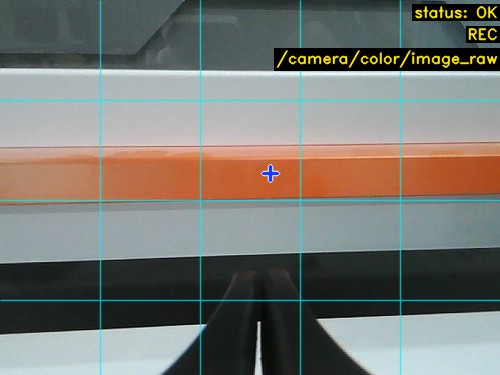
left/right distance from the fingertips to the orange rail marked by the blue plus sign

Right 0.7 cm

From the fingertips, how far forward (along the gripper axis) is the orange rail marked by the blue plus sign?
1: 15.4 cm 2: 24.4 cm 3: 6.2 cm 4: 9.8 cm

4

